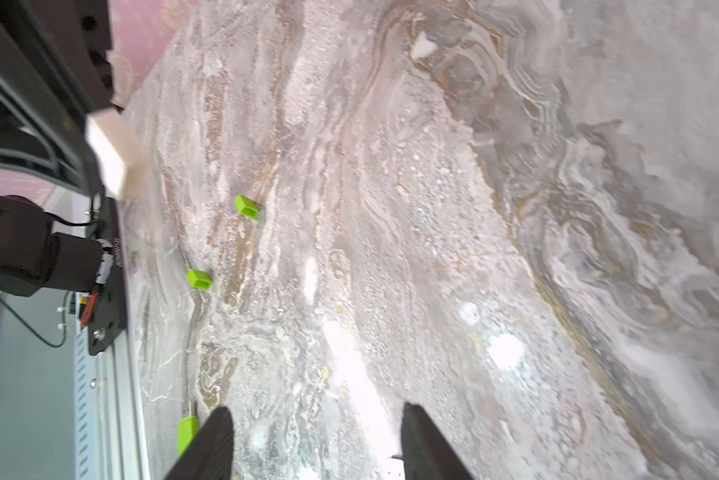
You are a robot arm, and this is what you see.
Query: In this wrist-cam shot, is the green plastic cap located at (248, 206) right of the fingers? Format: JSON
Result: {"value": false}
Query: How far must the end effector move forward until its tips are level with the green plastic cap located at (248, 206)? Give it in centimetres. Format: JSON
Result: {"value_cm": 23.0}
